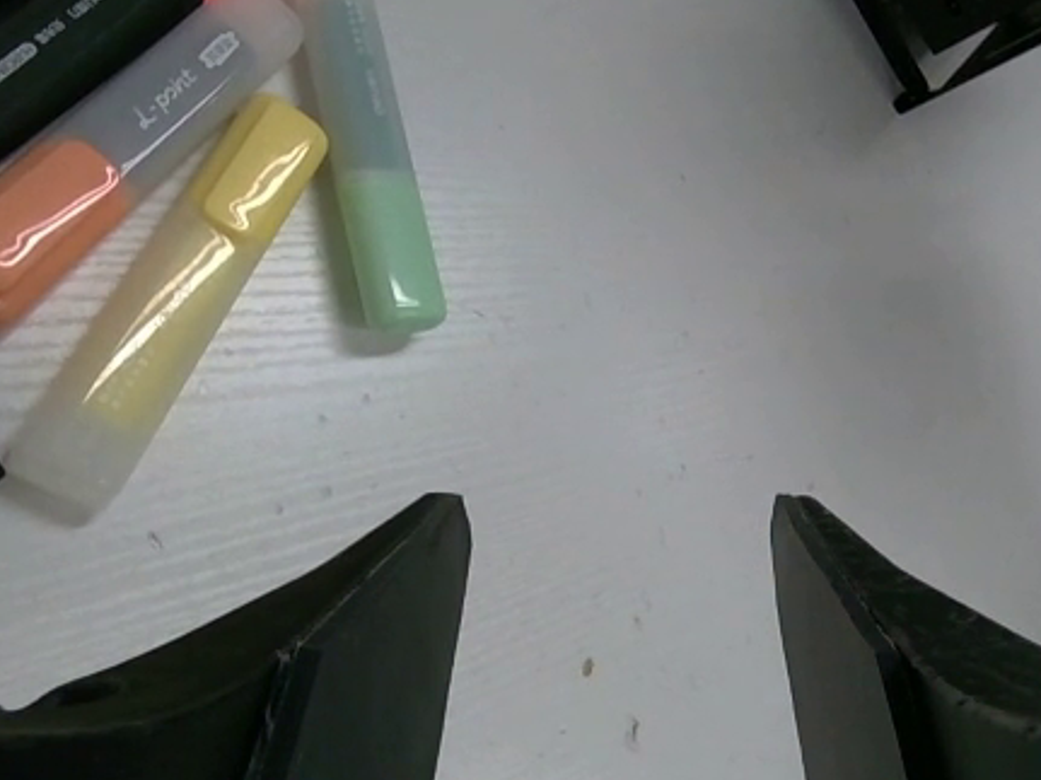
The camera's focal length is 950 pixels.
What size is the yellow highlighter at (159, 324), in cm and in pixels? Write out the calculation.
Real span ≈ 11.5 cm
Edge pixels: (48, 493), (301, 113)
Apparent span = √((301 − 48)² + (493 − 113)²) = 457 px
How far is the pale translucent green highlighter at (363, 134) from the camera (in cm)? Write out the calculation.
Real span ≈ 2.1 cm
Edge pixels: (331, 142), (401, 125)
Apparent span = √((401 − 331)² + (142 − 125)²) = 72 px
Distance from the camera = focal length × real span ÷ apparent span = 950 × 2.1 ÷ 72 = 27.7 cm
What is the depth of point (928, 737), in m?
0.066
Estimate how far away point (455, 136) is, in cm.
30.2
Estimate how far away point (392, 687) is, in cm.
10.8
